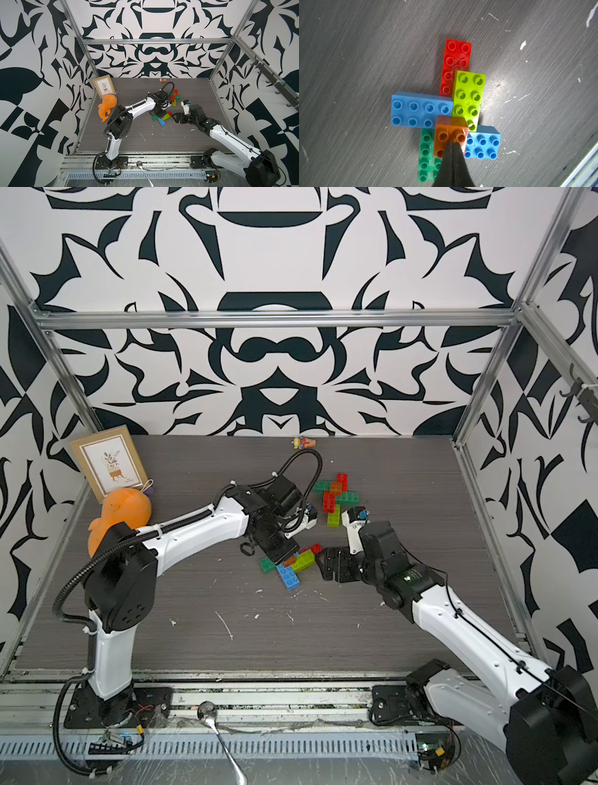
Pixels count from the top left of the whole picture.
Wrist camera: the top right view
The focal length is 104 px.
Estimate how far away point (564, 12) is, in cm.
15.0
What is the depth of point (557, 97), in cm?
17.0
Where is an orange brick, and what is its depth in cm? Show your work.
Pixel: (450, 125)
Opposite edges: (434, 136), (466, 139)
Size in pixels = sqrt((466 - 434)**2 + (139 - 136)**2) = 32 px
Actual size ~ 2.9 cm
Depth = focal length * actual size / size in pixels = 104 * 2.9 / 32 = 9.4 cm
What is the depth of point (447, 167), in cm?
6.5
